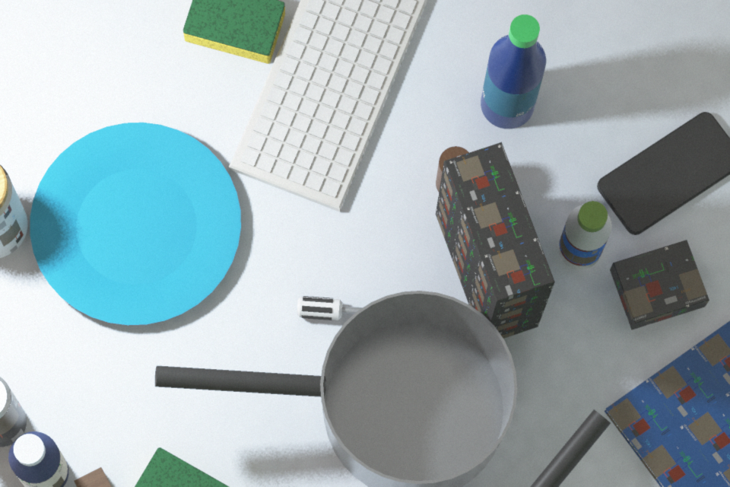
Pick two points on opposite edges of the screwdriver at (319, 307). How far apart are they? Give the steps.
Real span ≈ 6.5 cm
Opposite edges: (297, 306), (358, 311)
Span in pixels = √((358 - 297)² + (311 - 306)²) = 61 px
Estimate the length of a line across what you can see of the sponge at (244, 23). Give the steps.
Real span ≈ 10.1 cm
Opposite edges: (189, 9), (278, 33)
Span in pixels = √((278 - 189)² + (33 - 9)²) = 92 px
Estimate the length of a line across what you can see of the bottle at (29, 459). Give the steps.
Real span ≈ 6.0 cm
Opposite edges: (8, 459), (65, 459)
Span in pixels = 65 - 8 = 57 px
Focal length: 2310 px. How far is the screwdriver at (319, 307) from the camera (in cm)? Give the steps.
Distance from the camera = focal length · real span / span in pixels = 2310 · 6.5 / 61 = 246.1 cm
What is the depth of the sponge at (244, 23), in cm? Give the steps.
Distance from the camera = focal length · real span / span in pixels = 2310 · 10.1 / 92 = 253.6 cm
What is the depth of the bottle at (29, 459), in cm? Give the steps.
Distance from the camera = focal length · real span / span in pixels = 2310 · 6.0 / 57 = 243.2 cm
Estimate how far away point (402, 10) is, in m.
2.555
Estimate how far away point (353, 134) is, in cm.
251.9
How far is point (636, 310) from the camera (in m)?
2.453
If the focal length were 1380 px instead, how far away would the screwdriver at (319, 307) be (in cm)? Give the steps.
Distance from the camera = focal length · real span / span in pixels = 1380 · 6.5 / 61 = 147.0 cm
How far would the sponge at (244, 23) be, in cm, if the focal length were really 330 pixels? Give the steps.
Distance from the camera = focal length · real span / span in pixels = 330 · 10.1 / 92 = 36.2 cm
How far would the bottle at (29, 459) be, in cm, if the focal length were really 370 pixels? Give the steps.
Distance from the camera = focal length · real span / span in pixels = 370 · 6.0 / 57 = 38.9 cm
